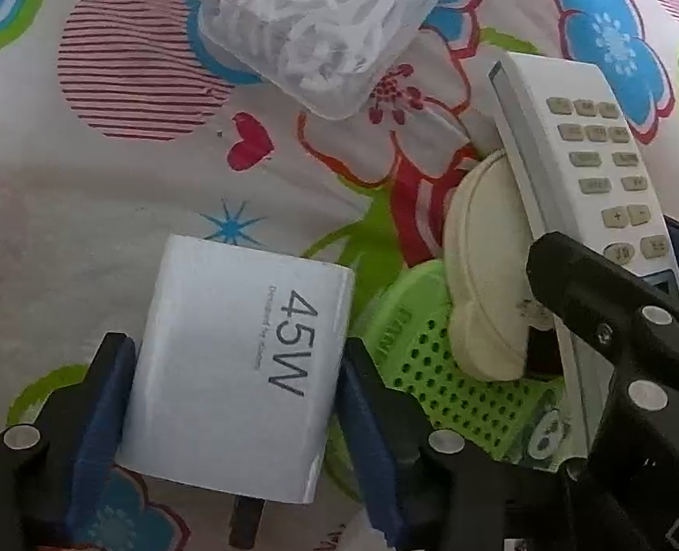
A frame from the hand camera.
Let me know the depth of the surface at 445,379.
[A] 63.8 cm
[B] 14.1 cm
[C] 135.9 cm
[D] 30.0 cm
B

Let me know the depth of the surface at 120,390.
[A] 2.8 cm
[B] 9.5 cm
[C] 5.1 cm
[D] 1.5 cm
B

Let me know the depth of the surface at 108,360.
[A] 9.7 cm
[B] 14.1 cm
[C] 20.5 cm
A

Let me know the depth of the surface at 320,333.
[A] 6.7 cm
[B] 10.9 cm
B

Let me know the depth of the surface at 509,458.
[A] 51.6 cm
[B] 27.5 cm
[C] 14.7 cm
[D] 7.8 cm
C

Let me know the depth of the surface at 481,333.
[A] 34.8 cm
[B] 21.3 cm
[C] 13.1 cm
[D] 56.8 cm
C

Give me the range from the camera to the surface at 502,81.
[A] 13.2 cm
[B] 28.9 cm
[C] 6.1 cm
A

